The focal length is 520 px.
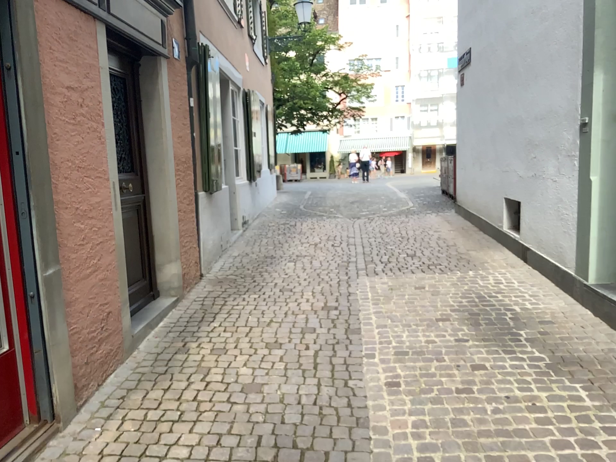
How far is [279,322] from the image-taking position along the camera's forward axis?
3939 mm

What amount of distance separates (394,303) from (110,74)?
272 centimetres

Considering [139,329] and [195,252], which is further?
[195,252]

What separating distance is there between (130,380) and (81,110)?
5.12 ft

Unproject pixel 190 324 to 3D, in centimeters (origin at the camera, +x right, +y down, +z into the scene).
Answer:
(-85, 71, 391)

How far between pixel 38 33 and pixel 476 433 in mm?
2774

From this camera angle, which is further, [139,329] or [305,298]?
[305,298]

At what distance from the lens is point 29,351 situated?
249cm

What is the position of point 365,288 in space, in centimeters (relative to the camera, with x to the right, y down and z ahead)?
(58, 53, 472)

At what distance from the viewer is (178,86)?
14.9 ft

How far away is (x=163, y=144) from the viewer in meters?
4.34

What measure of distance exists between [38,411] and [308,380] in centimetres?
141

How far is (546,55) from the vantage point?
4.64 m

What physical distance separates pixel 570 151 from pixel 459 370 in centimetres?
220

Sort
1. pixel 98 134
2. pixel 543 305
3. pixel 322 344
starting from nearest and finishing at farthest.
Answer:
pixel 98 134 < pixel 322 344 < pixel 543 305

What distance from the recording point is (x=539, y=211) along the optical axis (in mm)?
4875

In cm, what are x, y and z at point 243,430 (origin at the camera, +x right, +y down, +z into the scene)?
(-29, 97, 250)

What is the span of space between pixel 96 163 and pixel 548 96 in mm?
3825

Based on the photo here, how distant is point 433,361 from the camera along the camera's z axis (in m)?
3.16

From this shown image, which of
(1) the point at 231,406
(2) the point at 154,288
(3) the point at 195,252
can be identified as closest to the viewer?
(1) the point at 231,406

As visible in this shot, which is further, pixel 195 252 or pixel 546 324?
pixel 195 252

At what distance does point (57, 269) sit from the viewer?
251 cm

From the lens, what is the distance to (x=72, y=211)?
2.70 meters
